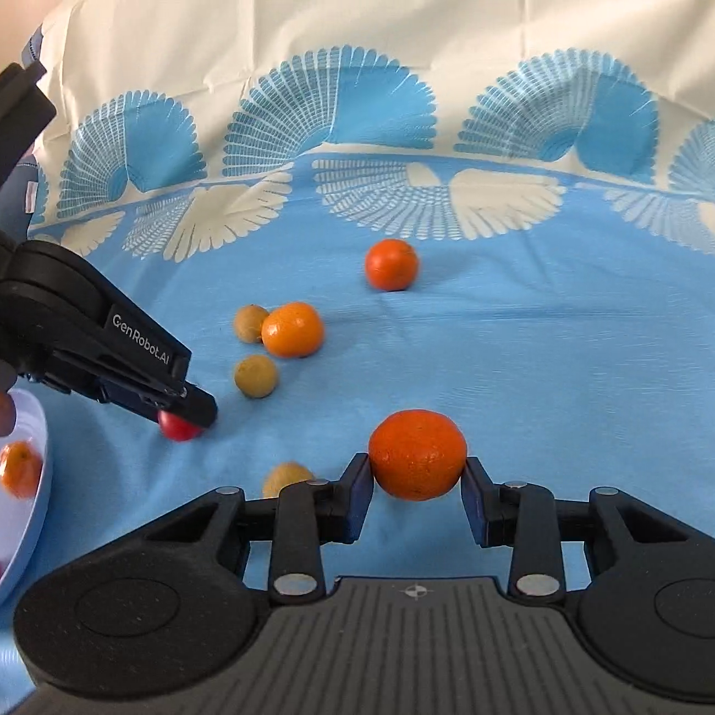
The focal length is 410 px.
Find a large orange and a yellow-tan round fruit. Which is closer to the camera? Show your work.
Large orange: pixel (417, 450), depth ≈ 12.2 cm
Yellow-tan round fruit: pixel (255, 375), depth ≈ 22.0 cm
Compare the depths: 12.2 < 22.0
Closer: large orange
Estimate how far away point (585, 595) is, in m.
0.053
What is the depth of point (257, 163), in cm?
41.3
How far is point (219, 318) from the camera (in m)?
0.276
